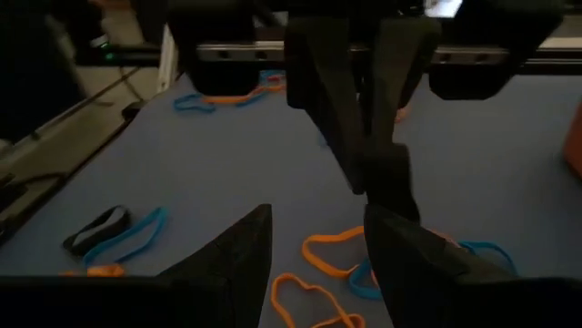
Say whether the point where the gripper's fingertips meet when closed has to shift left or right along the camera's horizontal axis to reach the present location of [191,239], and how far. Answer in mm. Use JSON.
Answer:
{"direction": "left", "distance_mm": 101}

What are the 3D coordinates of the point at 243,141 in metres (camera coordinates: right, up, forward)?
(-0.063, 0.030, 0.371)

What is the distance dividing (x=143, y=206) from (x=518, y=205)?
14.16 inches

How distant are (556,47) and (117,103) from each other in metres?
2.38

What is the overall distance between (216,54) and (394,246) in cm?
13.5

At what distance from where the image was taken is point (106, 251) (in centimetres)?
25.6

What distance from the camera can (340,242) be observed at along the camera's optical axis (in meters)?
0.25

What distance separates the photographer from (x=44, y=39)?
1752 mm

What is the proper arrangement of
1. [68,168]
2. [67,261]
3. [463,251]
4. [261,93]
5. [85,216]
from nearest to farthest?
1. [463,251]
2. [67,261]
3. [85,216]
4. [68,168]
5. [261,93]

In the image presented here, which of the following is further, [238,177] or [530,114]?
[530,114]

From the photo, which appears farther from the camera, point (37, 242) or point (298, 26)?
point (37, 242)

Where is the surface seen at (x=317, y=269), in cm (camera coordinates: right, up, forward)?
(1.9, -8.2, 23.3)

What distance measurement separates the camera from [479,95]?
18.0 cm

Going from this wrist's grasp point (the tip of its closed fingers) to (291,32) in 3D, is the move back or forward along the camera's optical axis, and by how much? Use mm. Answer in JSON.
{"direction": "forward", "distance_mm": 26}

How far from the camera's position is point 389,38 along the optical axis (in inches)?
5.28

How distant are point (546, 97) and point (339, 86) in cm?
43.2

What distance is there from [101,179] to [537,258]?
42.6 cm

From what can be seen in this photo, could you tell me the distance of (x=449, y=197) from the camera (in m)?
0.28

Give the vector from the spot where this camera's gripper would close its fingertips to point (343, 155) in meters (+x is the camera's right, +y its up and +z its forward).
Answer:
(0.011, 0.023, 0.021)

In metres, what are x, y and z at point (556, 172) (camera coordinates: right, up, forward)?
(0.267, -0.007, 0.297)

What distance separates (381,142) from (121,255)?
0.24m

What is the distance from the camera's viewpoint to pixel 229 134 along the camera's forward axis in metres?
0.39

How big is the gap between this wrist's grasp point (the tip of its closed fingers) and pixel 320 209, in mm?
173

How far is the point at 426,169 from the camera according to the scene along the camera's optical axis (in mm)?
313

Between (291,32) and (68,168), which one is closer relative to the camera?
(291,32)

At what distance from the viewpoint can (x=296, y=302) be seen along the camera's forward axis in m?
0.21

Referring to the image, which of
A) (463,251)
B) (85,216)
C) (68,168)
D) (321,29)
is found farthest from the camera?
(68,168)
